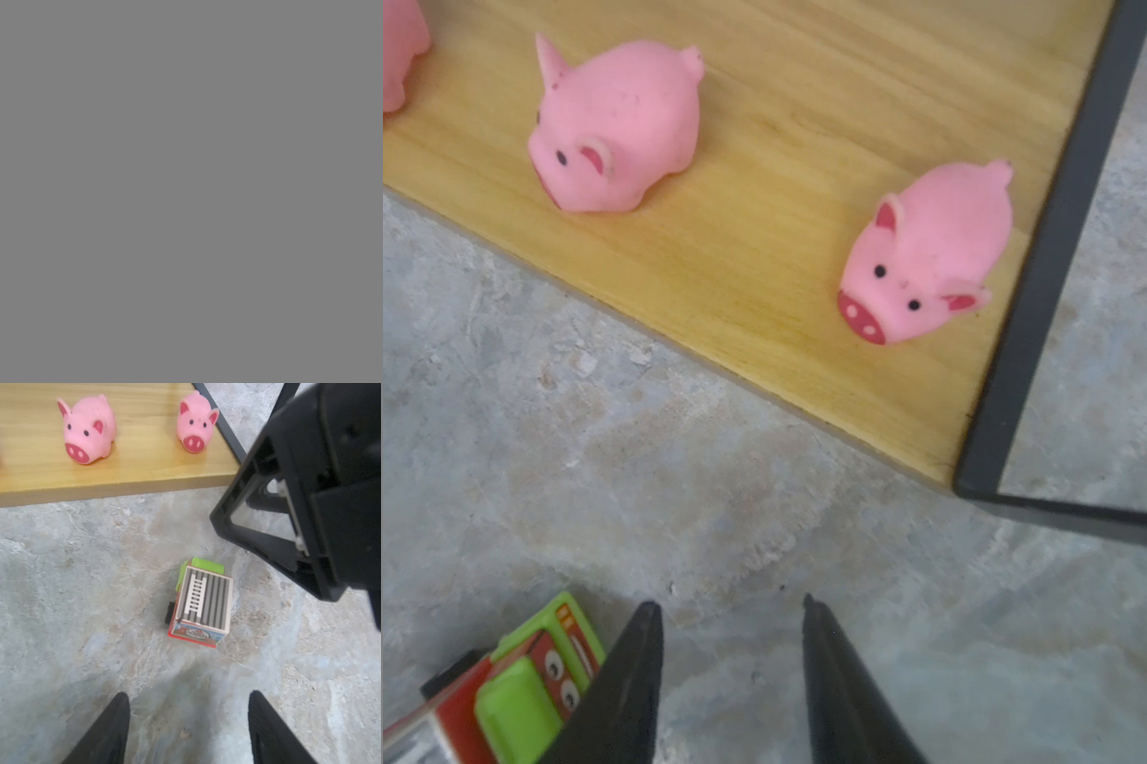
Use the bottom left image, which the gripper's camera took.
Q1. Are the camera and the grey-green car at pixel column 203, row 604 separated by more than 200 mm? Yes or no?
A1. No.

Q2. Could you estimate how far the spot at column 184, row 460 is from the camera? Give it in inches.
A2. 7

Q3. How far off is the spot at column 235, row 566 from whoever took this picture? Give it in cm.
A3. 16

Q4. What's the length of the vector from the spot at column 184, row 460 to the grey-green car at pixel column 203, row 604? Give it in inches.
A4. 5

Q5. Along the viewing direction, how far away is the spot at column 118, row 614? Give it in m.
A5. 0.13

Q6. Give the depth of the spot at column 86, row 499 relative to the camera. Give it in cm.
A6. 16

